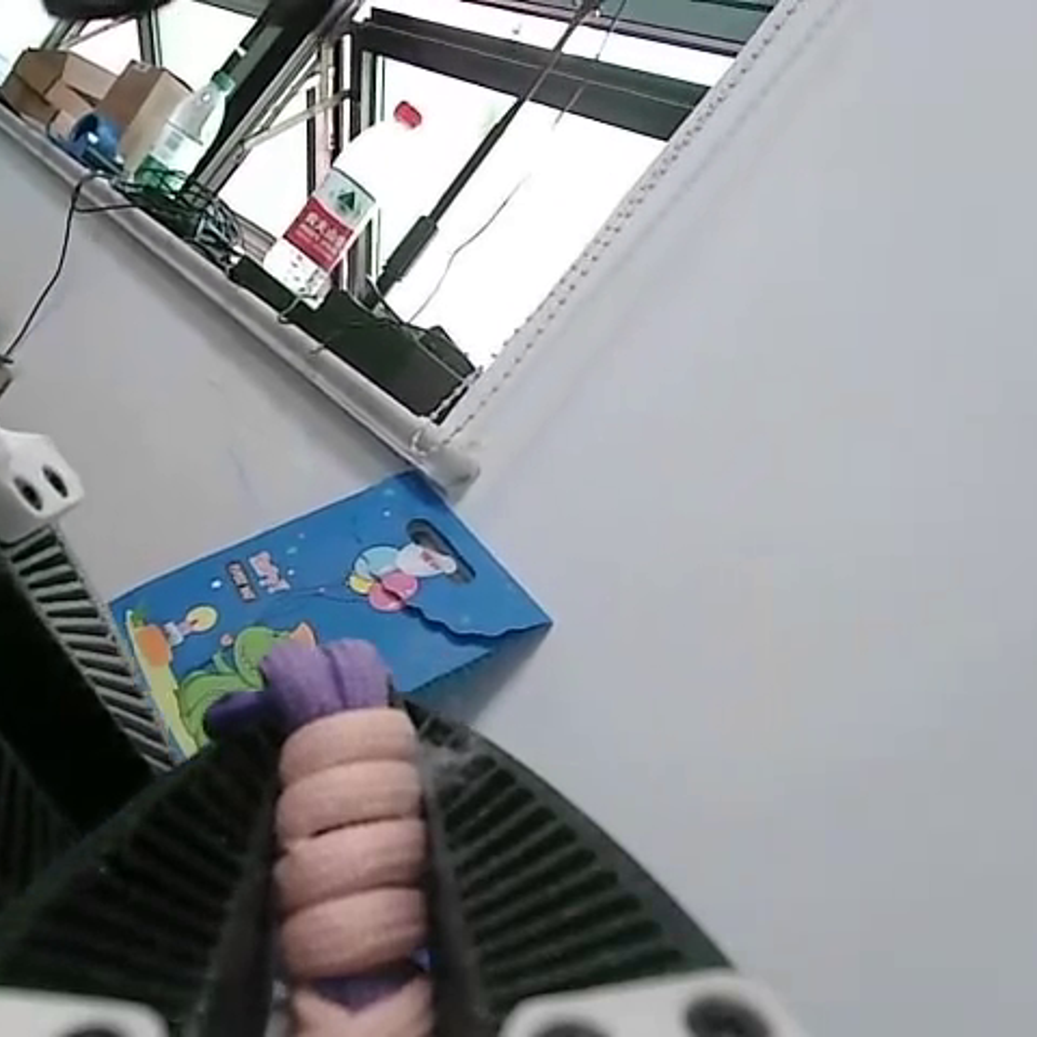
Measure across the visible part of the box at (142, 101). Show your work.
True span ≈ 11.7 cm
Edges: (119, 134), (166, 69)
Span in pixels = √((166 − 119)² + (134 − 69)²) = 80 px
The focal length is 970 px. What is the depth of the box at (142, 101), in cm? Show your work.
Distance from the camera = focal length × true span / span in pixels = 970 × 11.7 / 80 = 141.9 cm
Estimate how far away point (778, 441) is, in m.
0.604
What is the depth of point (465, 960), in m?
0.083
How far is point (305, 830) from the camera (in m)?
0.101
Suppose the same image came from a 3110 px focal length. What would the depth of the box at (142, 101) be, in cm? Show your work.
Distance from the camera = focal length × true span / span in pixels = 3110 × 11.7 / 80 = 454.8 cm
